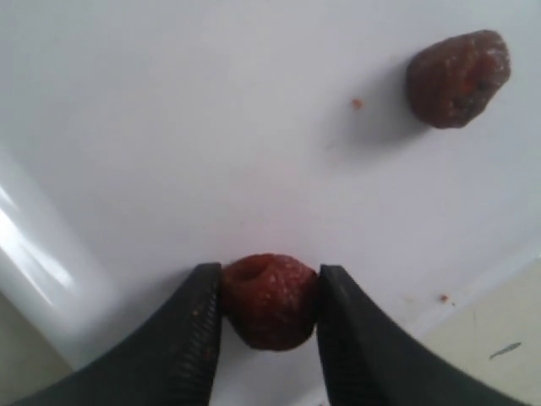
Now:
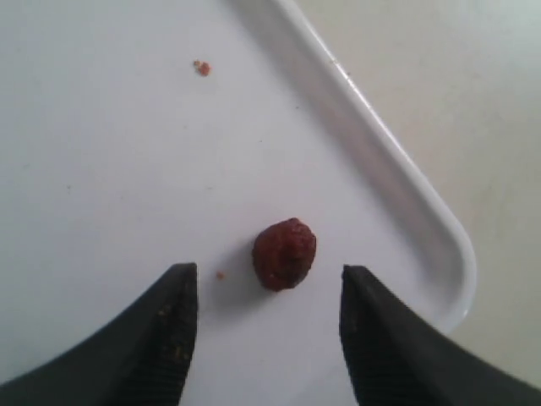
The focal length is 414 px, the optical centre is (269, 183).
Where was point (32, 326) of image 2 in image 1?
[117, 129]
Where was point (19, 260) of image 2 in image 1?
[101, 31]
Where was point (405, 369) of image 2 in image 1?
on the gripper
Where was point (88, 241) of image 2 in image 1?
[198, 19]
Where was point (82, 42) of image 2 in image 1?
out of view
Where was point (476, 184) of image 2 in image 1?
out of view
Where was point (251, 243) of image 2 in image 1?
[406, 62]
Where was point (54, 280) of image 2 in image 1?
[149, 69]
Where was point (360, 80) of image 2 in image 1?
out of view
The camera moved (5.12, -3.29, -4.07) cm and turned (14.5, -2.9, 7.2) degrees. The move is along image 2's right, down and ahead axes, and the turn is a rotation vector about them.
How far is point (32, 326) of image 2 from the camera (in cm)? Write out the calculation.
In image 1: (117, 129)
Lens distortion: small
With the camera's turn undone = (117, 129) rotated by (-14.5, 2.9, -7.2) degrees = (141, 252)
Shift in x = 141 − 32 = 109 px
Pixels from centre = 141 − 269 = -128 px
Depth = (focal length × move right − pixels from centre × move ahead) / shift = (414 × 5.12 − (-128) × (-4.07)) / 109 = (2119.68 − 520.96) / 109 = 1598.72 / 109 = 14.7 cm
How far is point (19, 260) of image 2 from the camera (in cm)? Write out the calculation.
In image 1: (101, 31)
Lens distortion: small
With the camera's turn undone = (101, 31) rotated by (-14.5, 2.9, -7.2) degrees = (123, 162)
Shift in x = 123 − 19 = 104 px
Pixels from centre = 123 − 269 = -146 px
Depth = (focal length × move right − pixels from centre × move ahead) / shift = (414 × 5.12 − (-146) × (-4.07)) / 104 = (2119.68 − 594.22) / 104 = 1525.46 / 104 = 14.7 cm
